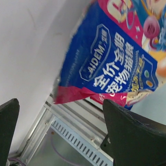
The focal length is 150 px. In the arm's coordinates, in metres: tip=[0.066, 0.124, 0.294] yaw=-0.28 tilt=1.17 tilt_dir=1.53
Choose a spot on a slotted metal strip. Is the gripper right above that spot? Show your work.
Slotted metal strip: at (80, 141)
Going straight down, the gripper lands at: (59, 101)
Gap right in the image ≈ -0.096 m (measured parallel to the ground, though from here the point appears right of the landing spot)
Gap up in the image ≈ -0.086 m
Image right, in the arm's axes = (cos(yaw), sin(yaw)) = (cos(-0.28), sin(-0.28)) = (0.961, -0.276)
Image up, in the arm's axes = (-sin(yaw), cos(yaw)) = (0.276, 0.961)
Move = gap right × image right + gap up × image up = -0.096 × (0.961, -0.276) + (-0.086) × (0.276, 0.961) = (-0.116, -0.056) m
Target = tip + move = (0.066, 0.124) + (-0.116, -0.056) = (-0.050, 0.068) m
Distance to move = √((-0.116)² + (-0.056)²) = 0.129 m
Lined up (within 0.02 m)? 0.129 ≥ 0.02, so no
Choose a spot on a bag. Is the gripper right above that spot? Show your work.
Bag: at (118, 58)
Going straight down, the gripper lands at: (59, 101)
Gap right in the image ≈ 0.051 m
Gap up in the image ≈ 0.056 m
Image right, in the arm's axes = (cos(yaw), sin(yaw)) = (cos(-0.28), sin(-0.28)) = (0.961, -0.276)
Image up, in the arm's axes = (-sin(yaw), cos(yaw)) = (0.276, 0.961)
Move = gap right × image right + gap up × image up = 0.051 × (0.961, -0.276) + 0.056 × (0.276, 0.961) = (0.064, 0.040) m
Target = tip + move = (0.066, 0.124) + (0.064, 0.040) = (0.130, 0.164) m
Distance to move = √(0.064² + 0.040²) = 0.075 m
Lined up (within 0.02 m)? 0.075 ≥ 0.02, so no
